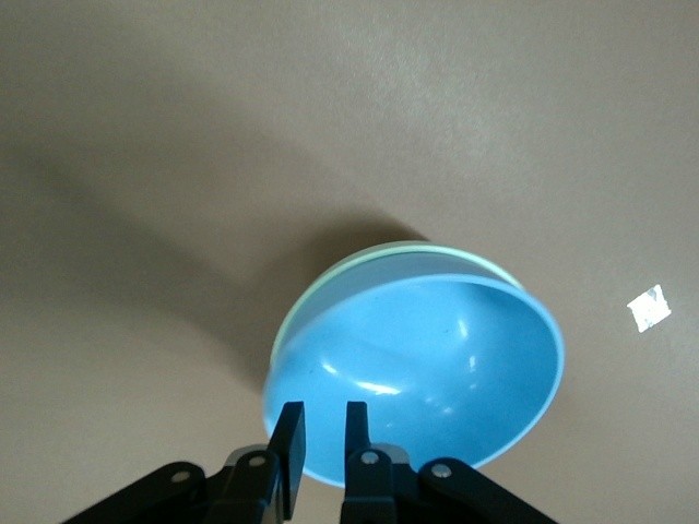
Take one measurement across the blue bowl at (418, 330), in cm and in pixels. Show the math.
True size ≈ 12.9 cm
Opposite edges: (267, 377), (562, 337)
Size in the image = √((562 − 267)² + (377 − 337)²) = 298 px
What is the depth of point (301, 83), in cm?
20.3
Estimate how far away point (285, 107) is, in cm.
20.5
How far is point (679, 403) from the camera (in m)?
0.326
